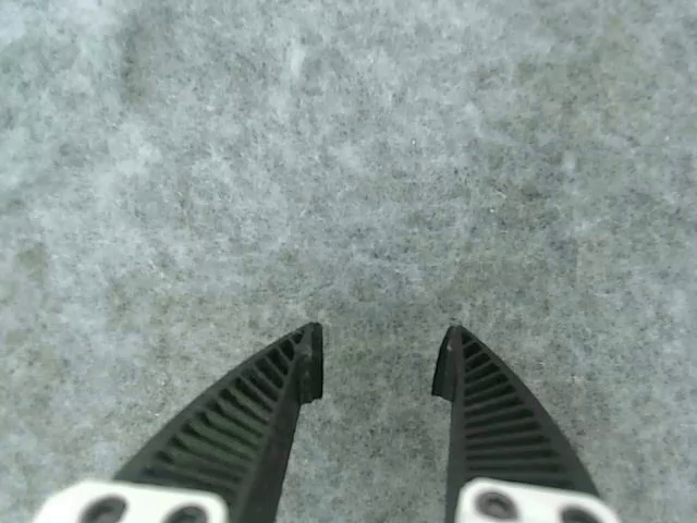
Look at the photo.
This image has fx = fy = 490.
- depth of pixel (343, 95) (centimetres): 14.3
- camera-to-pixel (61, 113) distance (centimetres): 14.2
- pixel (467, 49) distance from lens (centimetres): 14.3
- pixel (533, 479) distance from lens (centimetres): 7.8
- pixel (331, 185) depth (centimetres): 14.0
